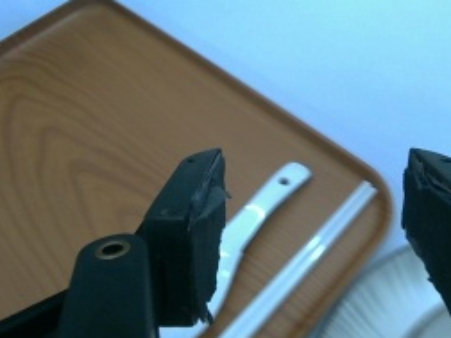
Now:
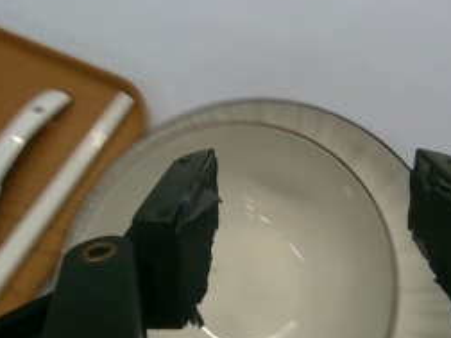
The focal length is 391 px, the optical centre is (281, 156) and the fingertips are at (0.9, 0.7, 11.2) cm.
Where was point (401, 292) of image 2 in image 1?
out of view
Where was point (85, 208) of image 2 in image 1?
[341, 317]
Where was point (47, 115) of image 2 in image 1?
[292, 188]
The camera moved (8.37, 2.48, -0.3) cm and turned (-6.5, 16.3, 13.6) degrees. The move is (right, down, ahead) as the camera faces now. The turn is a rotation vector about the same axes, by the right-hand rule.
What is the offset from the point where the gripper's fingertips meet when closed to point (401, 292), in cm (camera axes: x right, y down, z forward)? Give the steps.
Match in image 1: out of view, so can't triangulate
Depth ≈ 18.5 cm
Right of the camera = (x − centre x) × depth / focal length = (401 − 281) × 18.5 / 391 = 5.7 cm
Down from the camera = (y − centre y) × depth / focal length = (292 − 156) × 18.5 / 391 = 6.4 cm
From the fingertips = (right, down, depth) − fingertips = (5.7, 6.4, 18.5) − (0.9, 0.7, 11.2) = (4.8, 5.7, 7.3) cm
Between the fingers? no
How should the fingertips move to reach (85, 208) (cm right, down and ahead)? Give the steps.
Match in image 1: (341, 317)
Lens distortion: small
Corrected for the turn = (341, 317) rotated by (6.5, -16.3, -13.6) degrees = (259, 261)
Shift in x = 259 − 85 = 174 px
Pixels from centre = 259 − 281 = -22 px
Depth = (focal length × move right − pixels from centre × move ahead) / shift = (391 × 8.37 − (-22) × (-0.3)) / 174 = (3272.67 − 6.6) / 174 = 3266.07 / 174 = 18.8 cm
Right of the camera = (x − centre x) × depth / focal length = (85 − 281) × 18.8 / 391 = -9.4 cm
Down from the camera = (y − centre y) × depth / focal length = (208 − 156) × 18.8 / 391 = 2.5 cm
From the fingertips = (right, down, depth) − fingertips = (-9.4, 2.5, 18.8) − (0.9, 0.7, 11.2) = (-10.3, 1.8, 7.6) cm
Between the fingers? no
